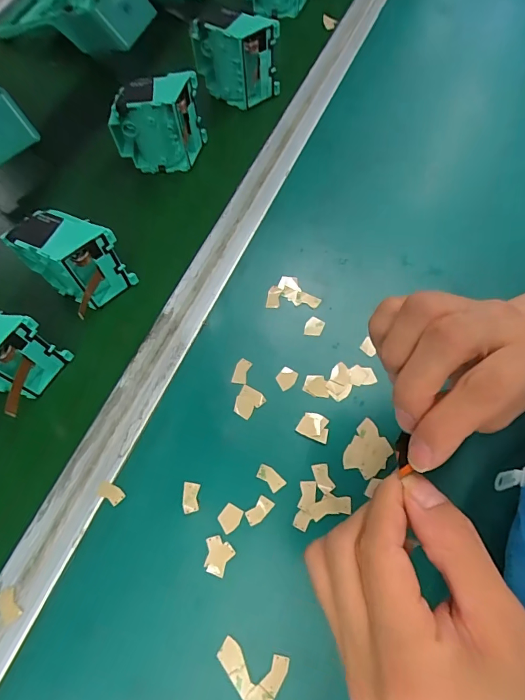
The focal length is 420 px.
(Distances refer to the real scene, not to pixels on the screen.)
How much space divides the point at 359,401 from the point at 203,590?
0.555 ft

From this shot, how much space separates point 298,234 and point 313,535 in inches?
9.87

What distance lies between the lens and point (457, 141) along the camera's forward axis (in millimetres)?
662

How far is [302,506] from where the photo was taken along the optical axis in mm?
295

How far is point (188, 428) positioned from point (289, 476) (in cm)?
8.2

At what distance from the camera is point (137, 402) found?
1.076 feet

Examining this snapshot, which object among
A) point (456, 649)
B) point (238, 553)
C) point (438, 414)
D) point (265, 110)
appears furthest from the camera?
point (265, 110)

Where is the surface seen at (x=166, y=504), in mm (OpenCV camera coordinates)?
(-67, 109, 298)

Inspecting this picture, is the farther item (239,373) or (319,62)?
(319,62)

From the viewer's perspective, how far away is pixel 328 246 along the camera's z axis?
379 mm

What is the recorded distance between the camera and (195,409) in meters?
0.32

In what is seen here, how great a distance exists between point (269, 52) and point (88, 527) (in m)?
0.45

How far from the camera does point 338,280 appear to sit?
36.5 centimetres

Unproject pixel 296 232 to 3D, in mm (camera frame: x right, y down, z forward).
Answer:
(31, -107, 386)

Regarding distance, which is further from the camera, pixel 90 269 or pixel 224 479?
pixel 90 269

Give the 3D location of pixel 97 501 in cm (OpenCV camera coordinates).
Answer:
(-11.6, 10.7, 30.0)

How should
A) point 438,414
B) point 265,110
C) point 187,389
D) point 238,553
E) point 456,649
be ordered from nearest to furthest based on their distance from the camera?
1. point 456,649
2. point 438,414
3. point 238,553
4. point 187,389
5. point 265,110

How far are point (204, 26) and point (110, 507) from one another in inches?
16.87

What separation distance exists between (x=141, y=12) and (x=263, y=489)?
1.713 ft

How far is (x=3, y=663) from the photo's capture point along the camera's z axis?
10.36 inches

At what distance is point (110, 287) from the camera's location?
0.36m

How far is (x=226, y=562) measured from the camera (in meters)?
0.28

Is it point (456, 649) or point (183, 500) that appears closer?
point (456, 649)
